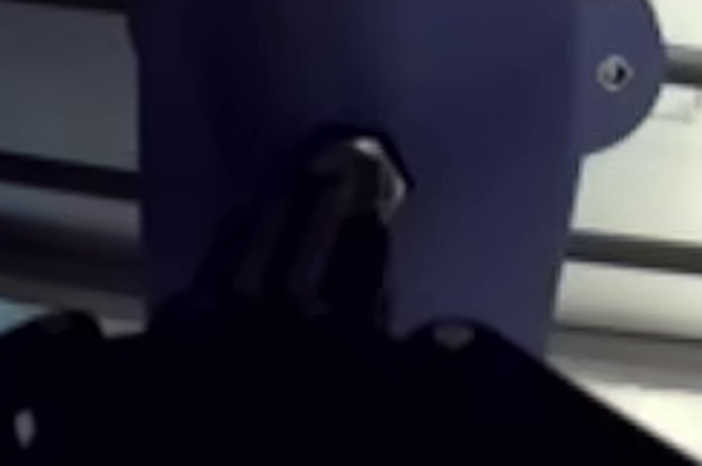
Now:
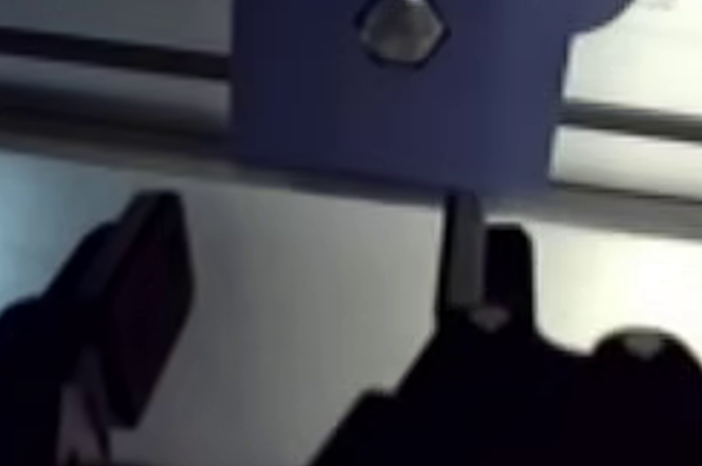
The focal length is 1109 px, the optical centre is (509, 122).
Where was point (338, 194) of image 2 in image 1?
hidden
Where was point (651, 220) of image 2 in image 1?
[666, 367]
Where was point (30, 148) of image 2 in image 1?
out of view
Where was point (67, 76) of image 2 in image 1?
out of view
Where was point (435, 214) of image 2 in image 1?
hidden
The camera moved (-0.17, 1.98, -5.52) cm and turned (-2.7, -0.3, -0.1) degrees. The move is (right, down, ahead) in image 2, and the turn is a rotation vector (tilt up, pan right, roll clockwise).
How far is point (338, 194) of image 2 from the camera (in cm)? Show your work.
In image 1: hidden, so can't triangulate
Depth by eye ≈ 32.6 cm
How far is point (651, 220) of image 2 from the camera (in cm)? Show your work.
In image 1: (666, 367)
Lens distortion: too large to triangulate
Depth by eye ≈ 33.2 cm
